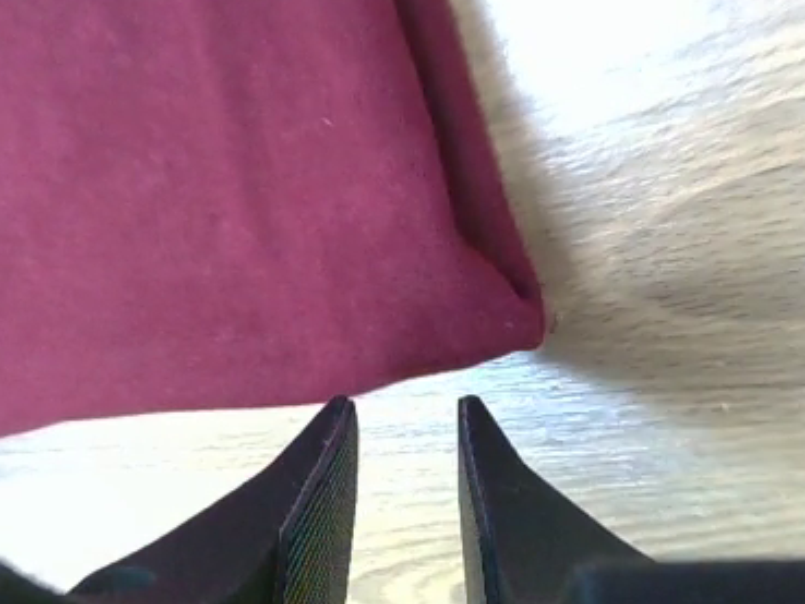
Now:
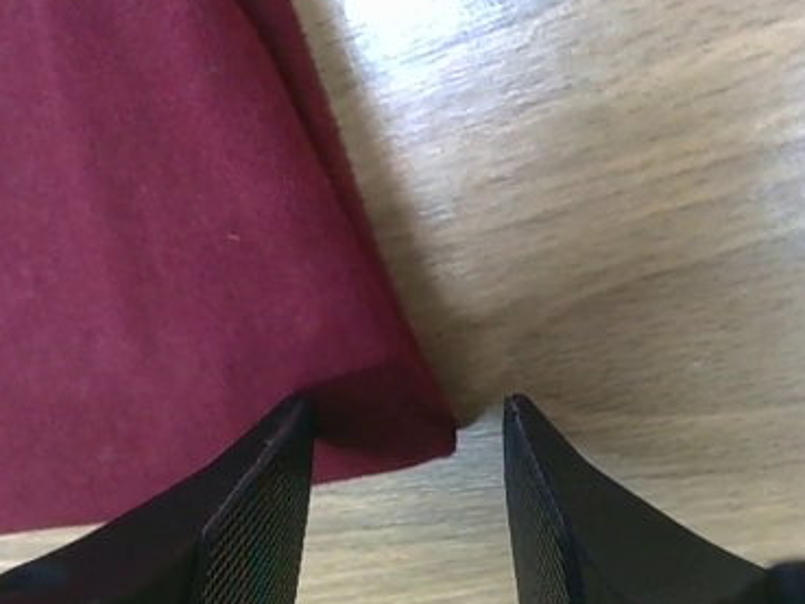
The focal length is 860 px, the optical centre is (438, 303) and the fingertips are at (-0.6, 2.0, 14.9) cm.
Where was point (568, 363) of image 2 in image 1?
[677, 262]
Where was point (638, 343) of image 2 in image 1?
[751, 242]
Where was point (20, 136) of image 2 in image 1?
[158, 23]
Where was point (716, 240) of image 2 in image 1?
out of view
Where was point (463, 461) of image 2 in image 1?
[567, 364]
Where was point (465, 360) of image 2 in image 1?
[571, 260]
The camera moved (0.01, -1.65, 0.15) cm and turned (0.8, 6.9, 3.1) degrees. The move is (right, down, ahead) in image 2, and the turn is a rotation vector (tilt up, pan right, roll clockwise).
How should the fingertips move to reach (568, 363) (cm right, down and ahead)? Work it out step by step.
Match in image 1: (677, 262)
Lens distortion: small
Corrected for the turn = (677, 262) rotated by (-0.8, -6.9, -3.1) degrees = (566, 265)
Disparity in y = 265 − 363 = -98 px
Pixels from centre = 265 − 303 = -38 px
Depth = (focal length × move down − pixels from centre × move ahead) / disparity = (860 × (-1.65) − (-38) × 0.15) / (-98) = (-1419 − (-5.7)) / (-98) = -1413.3 / (-98) = 14.4 cm
Right of the camera = (x − centre x) × depth / focal length = (568 − 438) × 14.4 / 860 = 2.2 cm
Down from the camera = (y − centre y) × depth / focal length = (363 − 303) × 14.4 / 860 = 1.0 cm
From the fingertips = (right, down, depth) − fingertips = (2.2, 1.0, 14.4) − (-0.6, 2.0, 14.9) = (2.8, -1.0, -0.5) cm
Would closing now pinch that exact spot? maybe
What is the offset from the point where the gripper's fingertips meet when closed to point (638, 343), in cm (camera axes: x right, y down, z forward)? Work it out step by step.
Match in image 1: (751, 242)
Lens distortion: small
Corrected for the turn = (751, 242) rotated by (-0.8, -6.9, -3.1) degrees = (635, 242)
Disparity in y = 242 − 343 = -101 px
Pixels from centre = 242 − 303 = -61 px
Depth = (focal length × move down − pixels from centre × move ahead) / disparity = (860 × (-1.65) − (-61) × 0.15) / (-101) = (-1419 − (-9.15)) / (-101) = -1409.85 / (-101) = 14.0 cm
Right of the camera = (x − centre x) × depth / focal length = (638 − 438) × 14.0 / 860 = 3.3 cm
Down from the camera = (y − centre y) × depth / focal length = (343 − 303) × 14.0 / 860 = 0.7 cm
From the fingertips = (right, down, depth) − fingertips = (3.3, 0.7, 14.0) − (-0.6, 2.0, 14.9) = (3.9, -1.3, -0.9) cm
Would closing now pinch that exact spot? maybe
